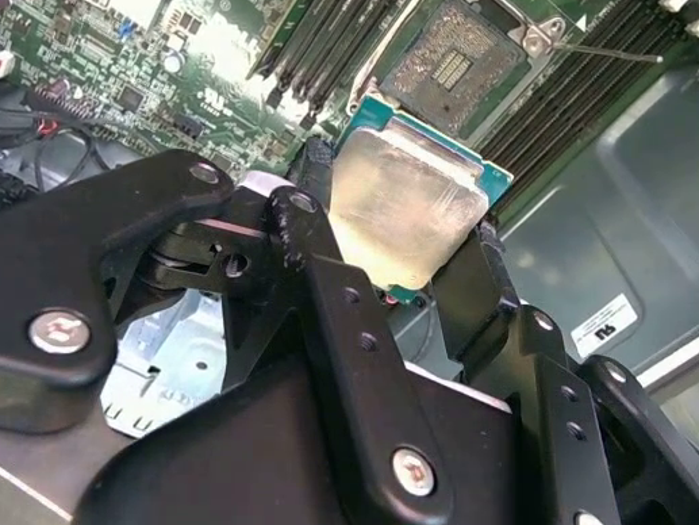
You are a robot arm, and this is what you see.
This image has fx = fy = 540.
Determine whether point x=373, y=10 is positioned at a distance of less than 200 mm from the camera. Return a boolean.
False
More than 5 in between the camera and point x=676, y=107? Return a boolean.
True
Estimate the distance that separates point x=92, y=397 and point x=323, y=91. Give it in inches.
As the crow flies, point x=92, y=397 to point x=323, y=91 is 10 in.
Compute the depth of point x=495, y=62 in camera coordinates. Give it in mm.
From the lens, point x=495, y=62 is about 268 mm away.
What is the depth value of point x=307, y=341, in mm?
Point x=307, y=341 has a depth from the camera of 82 mm.
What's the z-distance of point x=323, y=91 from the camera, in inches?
The camera sees point x=323, y=91 at a depth of 11 in.
